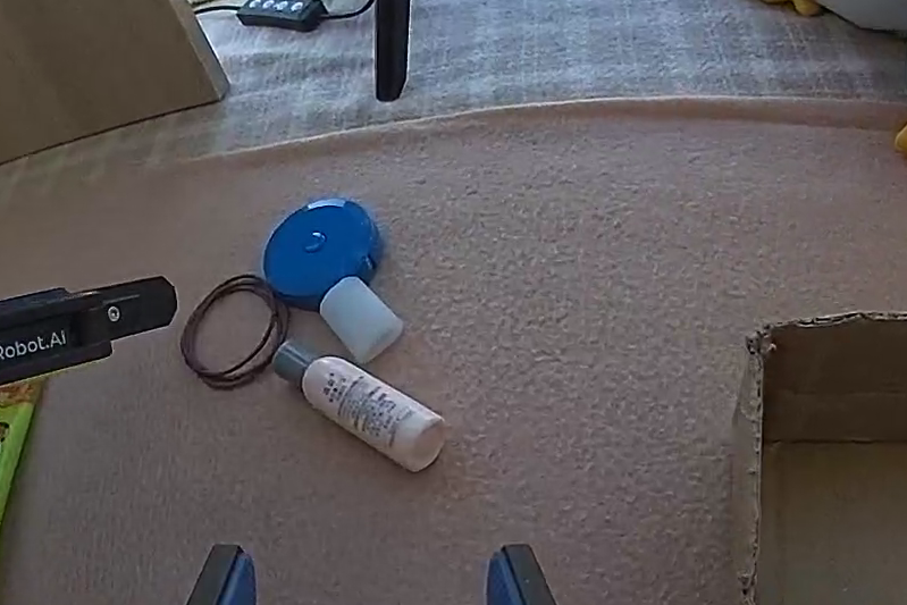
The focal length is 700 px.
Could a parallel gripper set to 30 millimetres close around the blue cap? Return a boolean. false
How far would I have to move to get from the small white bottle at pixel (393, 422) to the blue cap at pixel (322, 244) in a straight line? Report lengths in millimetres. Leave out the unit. 93
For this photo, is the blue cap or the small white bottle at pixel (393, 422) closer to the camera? small white bottle
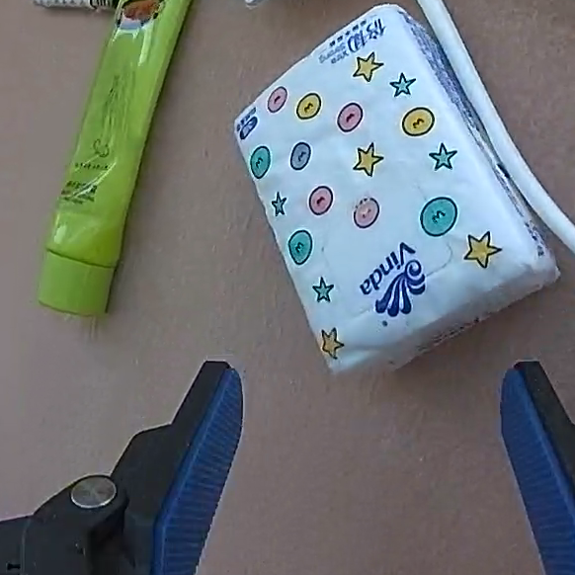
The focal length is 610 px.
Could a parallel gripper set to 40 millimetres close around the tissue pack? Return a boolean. false
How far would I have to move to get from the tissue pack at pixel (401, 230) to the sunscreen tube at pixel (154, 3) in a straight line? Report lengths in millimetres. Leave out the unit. 148
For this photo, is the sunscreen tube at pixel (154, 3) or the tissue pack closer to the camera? tissue pack
